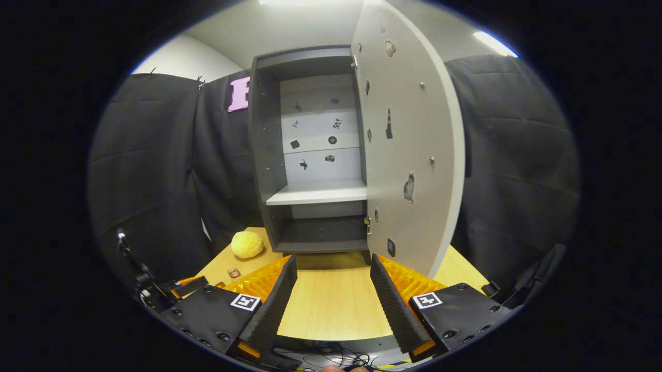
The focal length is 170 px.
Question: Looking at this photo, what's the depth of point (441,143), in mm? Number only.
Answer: 119

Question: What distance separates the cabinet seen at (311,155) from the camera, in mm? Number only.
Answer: 722

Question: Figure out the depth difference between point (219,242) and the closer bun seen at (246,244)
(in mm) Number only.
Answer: 156

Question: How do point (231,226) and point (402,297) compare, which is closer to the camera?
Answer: point (402,297)

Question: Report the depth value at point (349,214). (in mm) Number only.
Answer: 811

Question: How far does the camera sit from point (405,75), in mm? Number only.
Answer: 145

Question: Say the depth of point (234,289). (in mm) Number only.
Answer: 76

